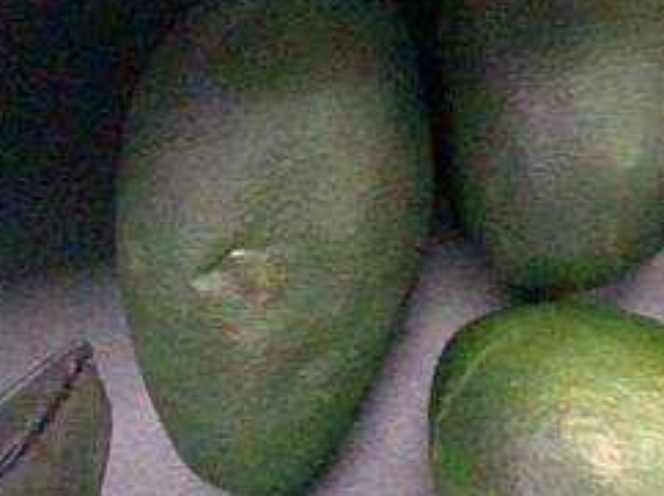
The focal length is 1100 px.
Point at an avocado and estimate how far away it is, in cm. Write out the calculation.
Location: (273, 154)
Edges: (116, 224), (426, 224)
Size in pixels = 426 − 116 = 310 px
Actual size ≈ 5.5 cm
Distance from the camera = focal length × actual size ÷ size in pixels = 1100 × 5.5 ÷ 310 = 19.5 cm
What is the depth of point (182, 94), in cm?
19.1
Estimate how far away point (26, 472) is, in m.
0.083
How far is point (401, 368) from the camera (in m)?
0.219
